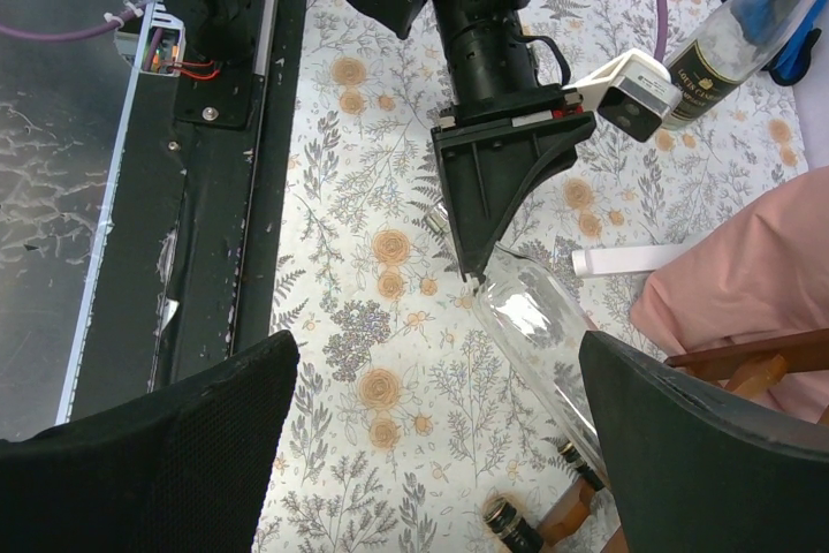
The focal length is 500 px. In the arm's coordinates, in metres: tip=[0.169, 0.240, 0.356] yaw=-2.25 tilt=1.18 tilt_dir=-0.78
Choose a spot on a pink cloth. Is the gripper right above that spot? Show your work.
Pink cloth: pixel (813, 264)
Where the gripper would land: (361, 404)
Gap right in the picture ~ 0.328 m
Gap up in the picture ~ 0.098 m
Picture right, in the arm's axes = (cos(yaw), sin(yaw)) = (cos(-2.25), sin(-2.25)) = (-0.628, -0.778)
Picture up, in the arm's axes = (-sin(yaw), cos(yaw)) = (0.778, -0.628)
Move = gap right * picture right + gap up * picture up = 0.328 * (-0.628, -0.778) + 0.098 * (0.778, -0.628) = (-0.130, -0.317) m
Goal = tip + move = (0.169, 0.240) + (-0.130, -0.317) = (0.039, -0.077) m
Distance to move = sqrt((-0.130)**2 + (-0.317)**2) = 0.343 m
Lined up (within 0.02 m)? 0.343 >= 0.02, so no
